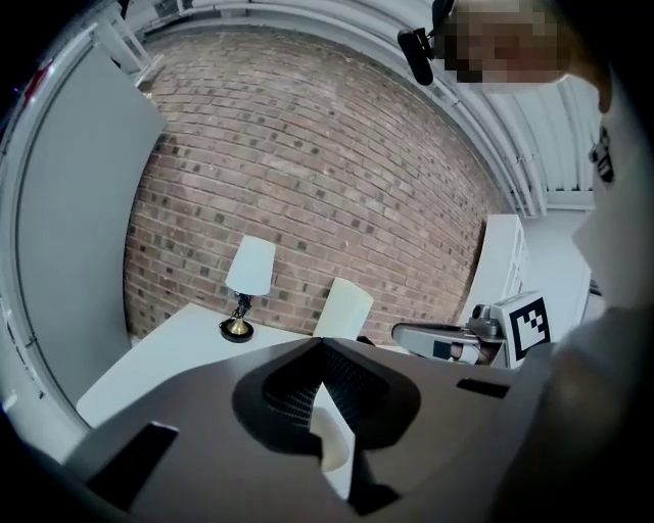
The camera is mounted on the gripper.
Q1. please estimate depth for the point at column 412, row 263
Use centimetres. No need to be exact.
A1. 83 centimetres

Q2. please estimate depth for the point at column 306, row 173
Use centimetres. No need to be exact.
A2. 62 centimetres

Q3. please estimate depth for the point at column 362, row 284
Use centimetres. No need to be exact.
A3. 77 centimetres

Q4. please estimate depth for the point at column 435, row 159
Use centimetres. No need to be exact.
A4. 78 centimetres

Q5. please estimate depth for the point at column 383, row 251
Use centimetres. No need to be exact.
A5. 77 centimetres

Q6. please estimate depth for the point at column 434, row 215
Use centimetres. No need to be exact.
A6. 83 centimetres

